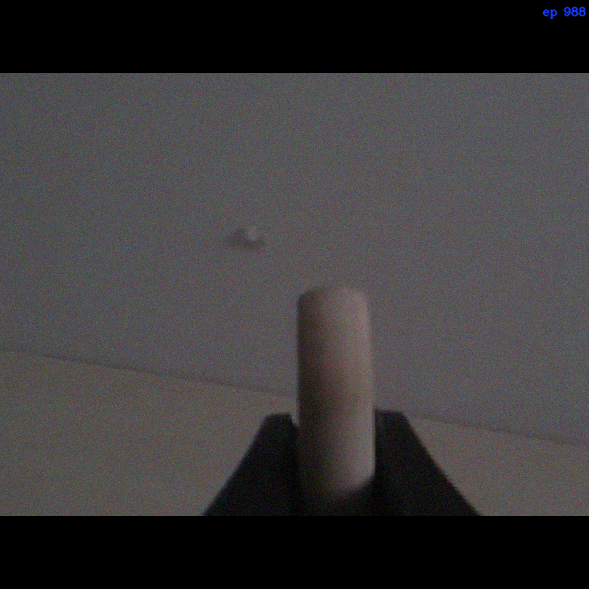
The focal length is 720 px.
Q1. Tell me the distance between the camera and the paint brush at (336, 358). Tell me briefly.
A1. It's 9.6 centimeters away.

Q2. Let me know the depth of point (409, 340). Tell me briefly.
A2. Maybe 51.9 centimeters.

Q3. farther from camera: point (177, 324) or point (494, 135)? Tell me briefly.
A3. That's point (177, 324).

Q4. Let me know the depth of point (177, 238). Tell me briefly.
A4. I'd say 51.1 centimeters.

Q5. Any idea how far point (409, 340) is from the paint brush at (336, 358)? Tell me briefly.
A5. Somewhere around 43.0 centimeters.

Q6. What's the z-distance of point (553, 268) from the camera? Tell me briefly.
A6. Roughly 47.7 centimeters.

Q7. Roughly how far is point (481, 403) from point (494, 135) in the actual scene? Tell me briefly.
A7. About 20.2 centimeters, straight-line.

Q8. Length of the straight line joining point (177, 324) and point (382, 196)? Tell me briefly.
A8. I get 18.3 centimeters.

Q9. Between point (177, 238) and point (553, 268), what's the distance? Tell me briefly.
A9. My estimate is 25.9 centimeters.

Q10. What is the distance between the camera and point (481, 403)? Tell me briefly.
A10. About 53.3 centimeters from the camera.

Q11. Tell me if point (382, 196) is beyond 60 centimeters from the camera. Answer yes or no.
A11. No.

